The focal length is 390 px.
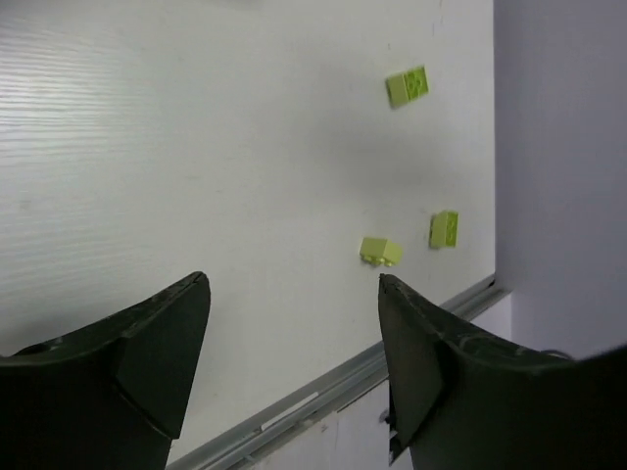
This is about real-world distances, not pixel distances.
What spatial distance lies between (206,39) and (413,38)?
0.284 meters

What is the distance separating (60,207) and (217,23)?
6.79 inches

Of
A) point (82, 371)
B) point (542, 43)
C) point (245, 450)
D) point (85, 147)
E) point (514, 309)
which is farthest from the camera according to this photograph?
point (514, 309)

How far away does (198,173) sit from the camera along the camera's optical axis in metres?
0.283

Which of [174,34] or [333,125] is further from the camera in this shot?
[333,125]

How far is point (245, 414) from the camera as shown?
328mm

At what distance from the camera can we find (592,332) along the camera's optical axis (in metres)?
0.639

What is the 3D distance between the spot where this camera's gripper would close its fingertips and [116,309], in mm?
159

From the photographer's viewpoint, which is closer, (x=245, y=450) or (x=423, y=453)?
(x=423, y=453)

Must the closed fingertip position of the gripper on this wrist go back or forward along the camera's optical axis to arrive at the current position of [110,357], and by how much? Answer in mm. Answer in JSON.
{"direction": "back", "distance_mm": 74}

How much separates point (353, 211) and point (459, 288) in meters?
0.281

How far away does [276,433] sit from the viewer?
1.164ft

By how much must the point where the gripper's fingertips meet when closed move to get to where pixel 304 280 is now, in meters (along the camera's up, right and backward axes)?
(-0.023, 0.003, -0.214)

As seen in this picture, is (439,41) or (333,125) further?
(439,41)

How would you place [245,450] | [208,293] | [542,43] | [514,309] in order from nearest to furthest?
[208,293] < [245,450] < [542,43] < [514,309]

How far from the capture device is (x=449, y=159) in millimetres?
533

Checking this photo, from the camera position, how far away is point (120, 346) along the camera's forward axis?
0.262 ft

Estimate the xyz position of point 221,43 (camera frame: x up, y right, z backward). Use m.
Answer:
(0.147, -0.063, -0.287)

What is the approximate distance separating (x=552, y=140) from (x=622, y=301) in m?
0.277

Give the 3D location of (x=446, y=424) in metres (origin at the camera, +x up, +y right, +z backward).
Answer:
(-0.037, 0.028, -0.077)

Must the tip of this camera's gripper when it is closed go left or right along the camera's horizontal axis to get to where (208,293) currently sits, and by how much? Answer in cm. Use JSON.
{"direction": "left", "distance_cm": 3.3}

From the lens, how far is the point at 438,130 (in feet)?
1.669

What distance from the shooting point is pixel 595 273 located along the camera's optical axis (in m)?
0.617

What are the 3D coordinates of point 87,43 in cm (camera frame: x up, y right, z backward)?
(11.7, -13.1, -22.8)

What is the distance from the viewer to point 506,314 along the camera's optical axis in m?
0.712

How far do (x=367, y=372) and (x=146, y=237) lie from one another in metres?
0.298

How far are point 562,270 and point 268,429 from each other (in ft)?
1.877
